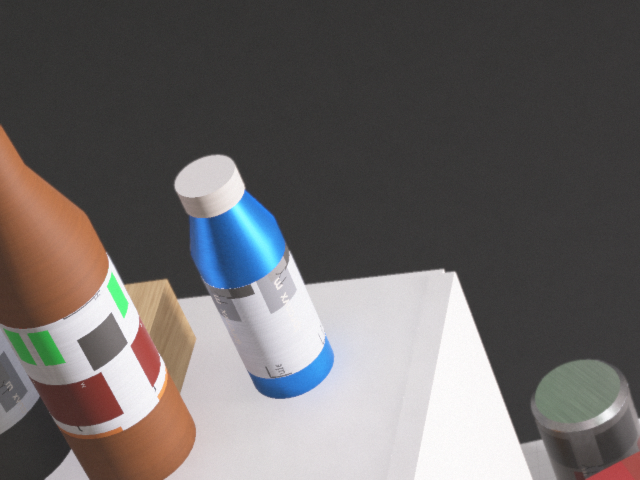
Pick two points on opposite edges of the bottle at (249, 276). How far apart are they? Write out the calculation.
True size ≈ 4.3 cm
Opposite edges: (210, 295), (291, 257)
Apparent size = √((291 - 210)² + (295 - 257)²) = 89 px
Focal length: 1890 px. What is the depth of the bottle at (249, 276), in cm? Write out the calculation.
Distance = focal length · true size / apparent size = 1890 · 4.3 / 89 = 91.3 cm
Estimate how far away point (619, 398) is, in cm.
125.0
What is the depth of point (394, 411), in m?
0.92
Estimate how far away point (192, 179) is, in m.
0.89
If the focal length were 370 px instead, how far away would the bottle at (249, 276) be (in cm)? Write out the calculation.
Distance = focal length · true size / apparent size = 370 · 4.3 / 89 = 17.9 cm
